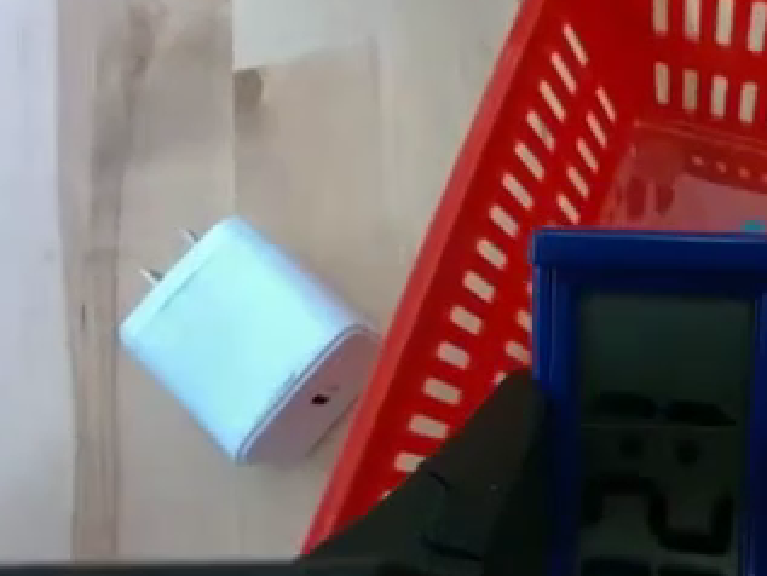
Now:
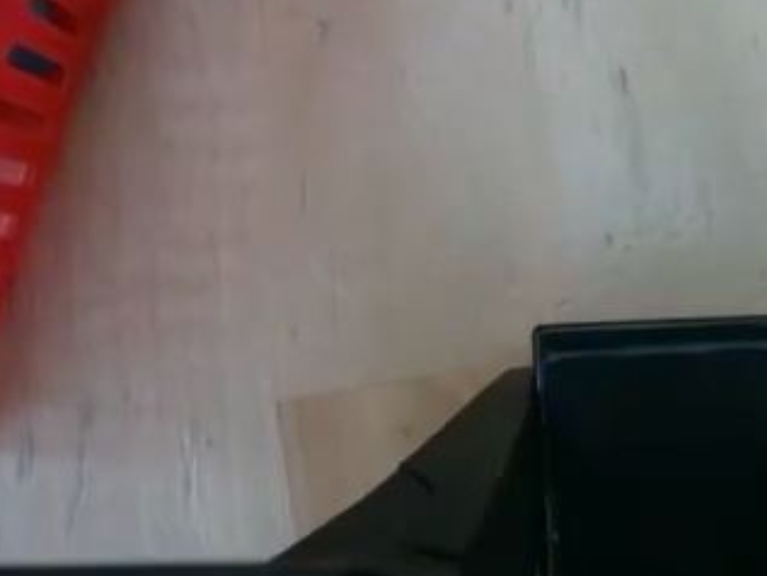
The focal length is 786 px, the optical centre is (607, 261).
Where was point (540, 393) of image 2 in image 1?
on the gripper
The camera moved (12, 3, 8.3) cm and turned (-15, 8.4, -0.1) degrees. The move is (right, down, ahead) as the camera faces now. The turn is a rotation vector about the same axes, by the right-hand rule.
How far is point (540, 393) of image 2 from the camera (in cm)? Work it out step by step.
In image 1: it moves with the camera, so can't triangulate
Depth by eye ~ 9.0 cm
